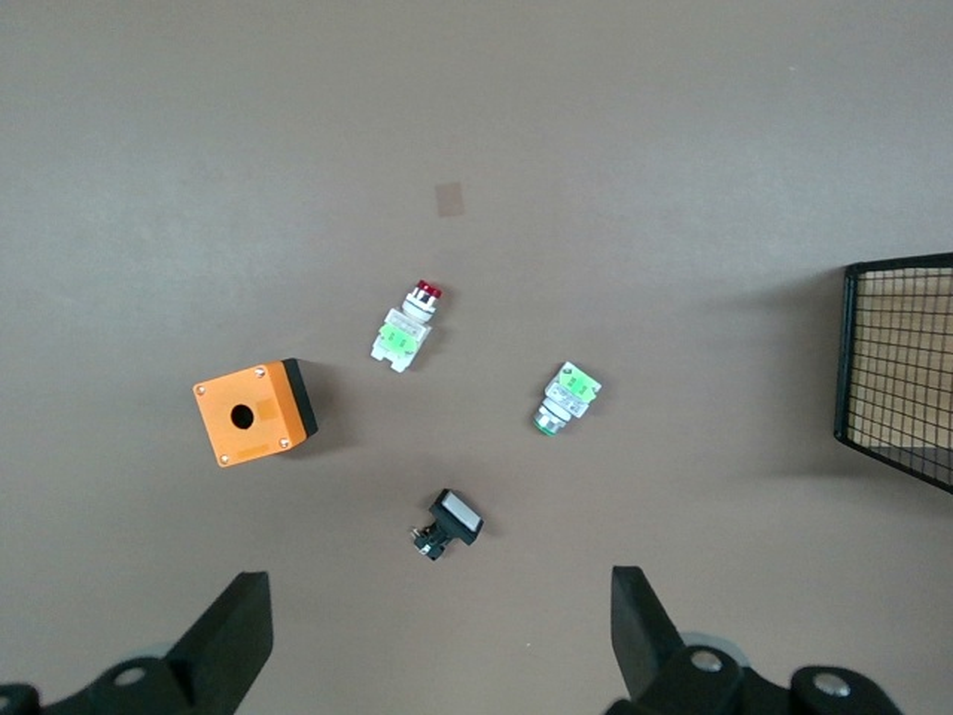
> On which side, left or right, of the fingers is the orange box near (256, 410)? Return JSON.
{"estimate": "left"}
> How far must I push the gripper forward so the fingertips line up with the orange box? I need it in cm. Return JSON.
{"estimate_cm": 33}
